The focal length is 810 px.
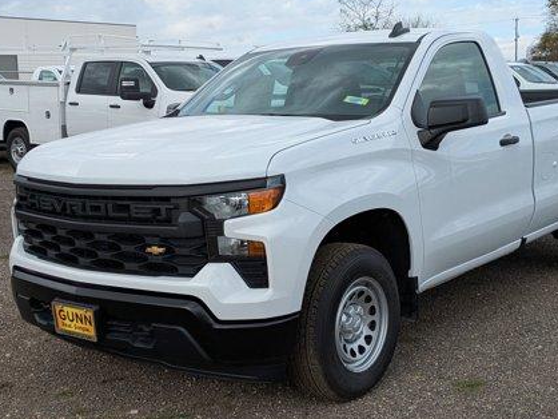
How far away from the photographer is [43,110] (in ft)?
44.3

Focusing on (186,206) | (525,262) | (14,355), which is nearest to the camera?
(186,206)

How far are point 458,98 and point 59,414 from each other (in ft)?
9.09

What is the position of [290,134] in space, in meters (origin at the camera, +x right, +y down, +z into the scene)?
(0.06, -0.37, 3.92)

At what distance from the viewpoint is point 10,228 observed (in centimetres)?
895

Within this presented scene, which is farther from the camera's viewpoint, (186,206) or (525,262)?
(525,262)

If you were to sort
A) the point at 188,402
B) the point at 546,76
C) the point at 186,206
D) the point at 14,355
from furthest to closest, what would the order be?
the point at 546,76 > the point at 14,355 > the point at 188,402 > the point at 186,206

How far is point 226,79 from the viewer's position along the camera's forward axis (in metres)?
5.47

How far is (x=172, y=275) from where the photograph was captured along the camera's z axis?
3.63 m

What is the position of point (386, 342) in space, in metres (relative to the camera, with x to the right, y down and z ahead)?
(0.56, 0.69, 4.18)

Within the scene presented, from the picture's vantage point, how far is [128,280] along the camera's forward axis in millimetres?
3682

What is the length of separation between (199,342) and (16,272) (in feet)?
4.07

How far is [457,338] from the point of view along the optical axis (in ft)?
16.3

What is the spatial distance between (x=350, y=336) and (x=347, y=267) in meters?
0.45

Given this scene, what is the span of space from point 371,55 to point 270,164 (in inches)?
60.5

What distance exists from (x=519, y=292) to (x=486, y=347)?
127 centimetres

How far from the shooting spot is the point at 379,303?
13.6 feet

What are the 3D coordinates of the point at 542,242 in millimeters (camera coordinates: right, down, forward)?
(2484, 308, 7475)

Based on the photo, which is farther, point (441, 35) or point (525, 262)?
point (525, 262)

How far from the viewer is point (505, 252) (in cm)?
529

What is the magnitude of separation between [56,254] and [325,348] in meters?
1.42

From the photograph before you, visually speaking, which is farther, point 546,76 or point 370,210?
point 546,76

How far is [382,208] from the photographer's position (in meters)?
4.08
